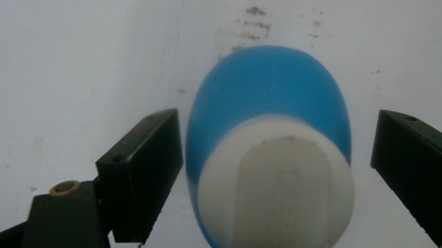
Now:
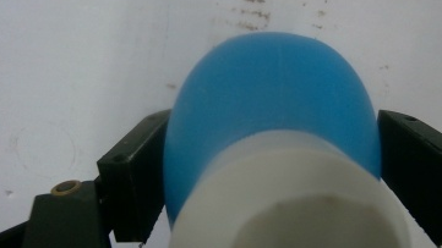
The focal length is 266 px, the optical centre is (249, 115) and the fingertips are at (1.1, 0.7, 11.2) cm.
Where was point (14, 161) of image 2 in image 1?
[38, 161]
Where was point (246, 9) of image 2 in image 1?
[249, 20]
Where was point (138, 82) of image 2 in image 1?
[151, 87]
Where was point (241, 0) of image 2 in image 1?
[244, 13]
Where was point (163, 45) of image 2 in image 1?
[174, 54]
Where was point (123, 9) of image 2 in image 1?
[136, 21]
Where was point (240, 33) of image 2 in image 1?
[243, 44]
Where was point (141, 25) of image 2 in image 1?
[153, 35]
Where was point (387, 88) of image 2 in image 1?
[379, 91]
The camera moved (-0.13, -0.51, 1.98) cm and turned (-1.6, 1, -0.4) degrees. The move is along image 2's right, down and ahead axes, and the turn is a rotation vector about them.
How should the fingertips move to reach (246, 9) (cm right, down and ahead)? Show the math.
Match in image 1: (249, 20)
Lens distortion: small
With the camera's turn undone = (249, 20) rotated by (1.6, -1, 0.4) degrees = (245, 12)
Shift in y = 12 - 9 = 3 px, too small to triangulate
Depth ≈ 20.5 cm
Right of the camera = (x - centre x) * depth / focal length = (246 - 249) * 20.5 / 266 = -0.2 cm
Down from the camera = (y - centre y) * depth / focal length = (9 - 115) * 20.5 / 266 = -8.2 cm
From the fingertips = (right, down, depth) - fingertips = (-0.2, -8.2, 20.5) - (1.1, 0.7, 11.2) = (-1.3, -8.9, 9.3) cm
Is that point where the fingertips would close? no
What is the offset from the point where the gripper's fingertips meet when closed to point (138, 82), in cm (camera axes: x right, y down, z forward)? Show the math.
Match in image 1: (151, 87)
Lens distortion: small
With the camera's turn undone = (151, 87) rotated by (1.6, -1, 0.4) degrees = (146, 79)
Shift in x = 146 - 138 = 8 px, too small to triangulate
Depth ≈ 21.3 cm
Right of the camera = (x - centre x) * depth / focal length = (138 - 249) * 21.3 / 266 = -8.9 cm
Down from the camera = (y - centre y) * depth / focal length = (82 - 115) * 21.3 / 266 = -2.6 cm
From the fingertips = (right, down, depth) - fingertips = (-8.9, -2.6, 21.3) - (1.1, 0.7, 11.2) = (-10.0, -3.3, 10.1) cm
Is that point where the fingertips would close? no
